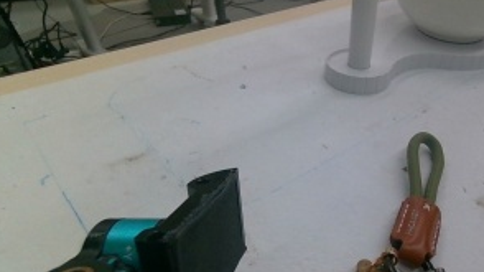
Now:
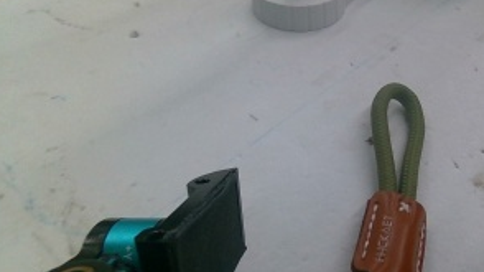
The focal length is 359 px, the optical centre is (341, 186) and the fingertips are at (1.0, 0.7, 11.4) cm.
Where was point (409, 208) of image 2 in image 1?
[429, 208]
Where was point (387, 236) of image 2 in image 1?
[414, 221]
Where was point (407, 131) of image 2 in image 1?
[431, 165]
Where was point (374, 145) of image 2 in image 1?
[408, 171]
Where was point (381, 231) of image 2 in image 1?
[411, 218]
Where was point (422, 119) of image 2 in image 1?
[442, 158]
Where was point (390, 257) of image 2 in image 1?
[416, 235]
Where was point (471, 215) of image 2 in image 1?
[474, 222]
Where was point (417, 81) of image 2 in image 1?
[440, 134]
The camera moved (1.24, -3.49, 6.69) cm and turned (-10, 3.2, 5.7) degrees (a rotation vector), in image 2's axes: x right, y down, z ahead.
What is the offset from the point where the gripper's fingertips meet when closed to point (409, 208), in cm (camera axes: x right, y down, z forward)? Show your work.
Same point in image 1: (429, 208)
Lens distortion: small
Corrected for the turn = (429, 208) rotated by (10, -3.2, -5.7) degrees = (407, 137)
Shift in y = 137 - 208 = -71 px
Pixels from centre = 137 - 186 = -49 px
Depth = (focal length * move down - pixels from centre * move ahead) / shift = (359 * (-3.49) - (-49) * 6.69) / (-71) = (-1252.91 - (-327.81)) / (-71) = -925.1 / (-71) = 13.0 cm
Right of the camera = (x - centre x) * depth / focal length = (409 - 341) * 13.0 / 359 = 2.5 cm
Down from the camera = (y - centre y) * depth / focal length = (208 - 186) * 13.0 / 359 = 0.8 cm
Offset = (right, down, depth) - fingertips = (2.5, 0.8, 13.0) - (1.0, 0.7, 11.4) = (1.5, 0.1, 1.6) cm
Would closing now pinch that exact spot? no
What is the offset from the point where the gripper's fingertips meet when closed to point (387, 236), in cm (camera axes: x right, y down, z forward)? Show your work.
Same point in image 1: (414, 221)
Lens distortion: small
Corrected for the turn = (414, 221) rotated by (10, -3.2, -5.7) degrees = (393, 152)
Shift in y = 152 - 236 = -84 px
Pixels from centre = 152 - 186 = -34 px
Depth = (focal length * move down - pixels from centre * move ahead) / shift = (359 * (-3.49) - (-34) * 6.69) / (-84) = (-1252.91 - (-227.46)) / (-84) = -1025.45 / (-84) = 12.2 cm
Right of the camera = (x - centre x) * depth / focal length = (387 - 341) * 12.2 / 359 = 1.6 cm
Down from the camera = (y - centre y) * depth / focal length = (236 - 186) * 12.2 / 359 = 1.7 cm
Offset = (right, down, depth) - fingertips = (1.6, 1.7, 12.2) - (1.0, 0.7, 11.4) = (0.6, 1.0, 0.8) cm
Would closing now pinch that exact spot? maybe
